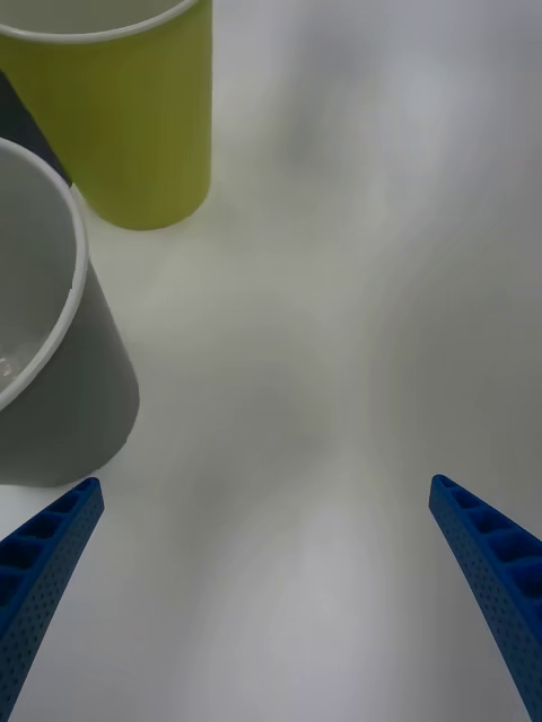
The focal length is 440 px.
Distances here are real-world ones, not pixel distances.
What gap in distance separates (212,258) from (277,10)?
0.486 meters

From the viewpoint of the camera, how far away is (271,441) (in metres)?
0.425

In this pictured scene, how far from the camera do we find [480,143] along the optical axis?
1.953 ft

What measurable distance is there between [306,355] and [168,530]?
0.700ft

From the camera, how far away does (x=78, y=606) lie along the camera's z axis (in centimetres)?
36.5

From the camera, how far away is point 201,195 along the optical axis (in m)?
0.525

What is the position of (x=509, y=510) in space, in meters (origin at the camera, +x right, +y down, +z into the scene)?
(0.224, 0.138, 0.411)

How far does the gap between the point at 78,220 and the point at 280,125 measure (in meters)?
0.445

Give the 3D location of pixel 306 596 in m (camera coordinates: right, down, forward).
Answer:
(0.032, 0.198, 0.375)

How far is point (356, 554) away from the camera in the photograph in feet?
1.277

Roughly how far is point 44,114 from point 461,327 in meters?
0.449

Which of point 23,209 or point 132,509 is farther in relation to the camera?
point 132,509

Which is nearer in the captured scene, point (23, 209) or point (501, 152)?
point (23, 209)

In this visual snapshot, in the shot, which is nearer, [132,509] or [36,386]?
[36,386]

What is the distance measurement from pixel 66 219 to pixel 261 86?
0.489m

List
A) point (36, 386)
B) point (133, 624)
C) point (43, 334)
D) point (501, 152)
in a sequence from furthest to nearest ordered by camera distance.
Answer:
point (501, 152), point (43, 334), point (133, 624), point (36, 386)

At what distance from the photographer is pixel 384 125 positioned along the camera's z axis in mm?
601

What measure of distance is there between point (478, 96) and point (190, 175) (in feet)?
1.497

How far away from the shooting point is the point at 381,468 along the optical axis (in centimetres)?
41.9

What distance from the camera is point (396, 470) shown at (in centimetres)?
41.9

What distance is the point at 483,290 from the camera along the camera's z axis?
50.3 centimetres

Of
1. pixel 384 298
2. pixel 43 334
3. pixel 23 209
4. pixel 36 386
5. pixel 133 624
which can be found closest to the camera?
pixel 36 386

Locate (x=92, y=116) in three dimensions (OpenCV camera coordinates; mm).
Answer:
(-146, -203, 361)
